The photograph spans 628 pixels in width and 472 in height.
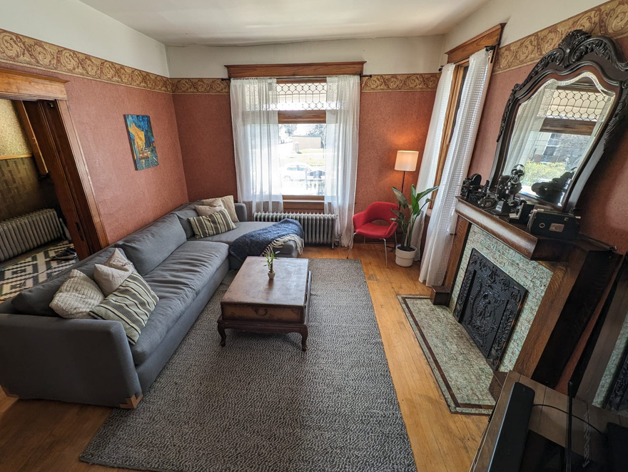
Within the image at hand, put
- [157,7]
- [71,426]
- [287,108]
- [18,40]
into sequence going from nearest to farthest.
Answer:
[71,426]
[18,40]
[157,7]
[287,108]

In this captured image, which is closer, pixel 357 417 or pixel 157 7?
pixel 357 417

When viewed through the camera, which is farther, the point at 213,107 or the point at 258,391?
the point at 213,107

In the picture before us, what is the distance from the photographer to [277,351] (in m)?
2.28

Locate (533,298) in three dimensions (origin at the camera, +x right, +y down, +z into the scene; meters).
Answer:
(1.39, 0.41, 1.87)

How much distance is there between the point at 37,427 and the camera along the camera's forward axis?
157 centimetres

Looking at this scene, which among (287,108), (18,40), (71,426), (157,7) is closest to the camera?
(71,426)

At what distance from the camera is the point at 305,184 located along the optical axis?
437 centimetres

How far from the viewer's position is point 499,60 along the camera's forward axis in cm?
258

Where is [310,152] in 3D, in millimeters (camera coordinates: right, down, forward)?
(-78, -1212, 4192)

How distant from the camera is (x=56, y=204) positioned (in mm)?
4531

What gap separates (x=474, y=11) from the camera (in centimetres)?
293

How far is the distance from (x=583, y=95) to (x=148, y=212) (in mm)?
3962

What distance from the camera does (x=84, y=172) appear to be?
2.45m

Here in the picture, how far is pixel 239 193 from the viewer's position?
14.1 feet

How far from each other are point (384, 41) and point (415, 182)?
181cm

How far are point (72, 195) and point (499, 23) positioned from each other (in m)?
3.96

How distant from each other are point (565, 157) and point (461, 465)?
1.82 meters

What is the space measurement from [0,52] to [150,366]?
2.36 m

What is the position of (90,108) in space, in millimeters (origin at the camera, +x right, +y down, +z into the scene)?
(-2114, -1196, 2588)

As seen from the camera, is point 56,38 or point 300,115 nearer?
point 56,38

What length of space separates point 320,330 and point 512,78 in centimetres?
259

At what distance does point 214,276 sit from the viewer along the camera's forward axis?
2988 mm
